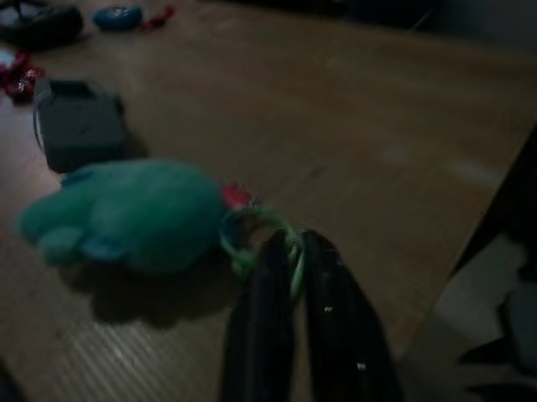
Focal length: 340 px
The longest side of the toy @ [148, 215] is approximately 101 millimeters.
The toy @ [148, 215] lies at roughly 157 millimeters from the camera.
